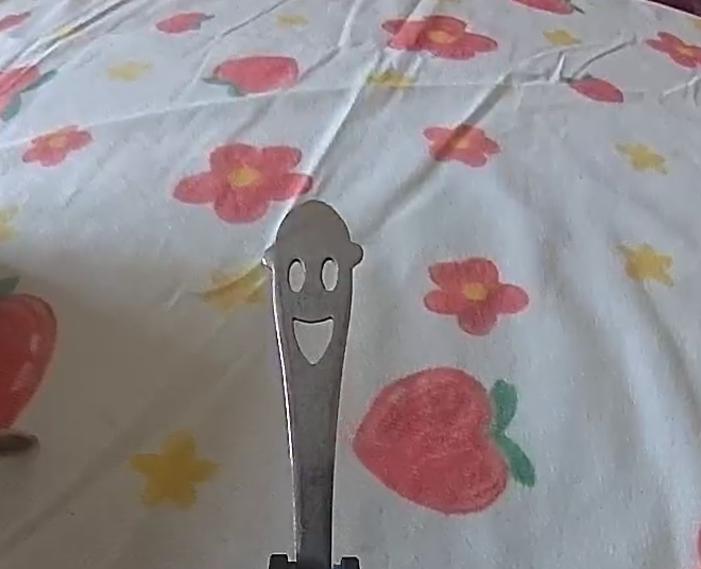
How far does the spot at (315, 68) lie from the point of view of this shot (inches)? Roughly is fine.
14 in
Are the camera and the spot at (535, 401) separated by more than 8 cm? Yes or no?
yes
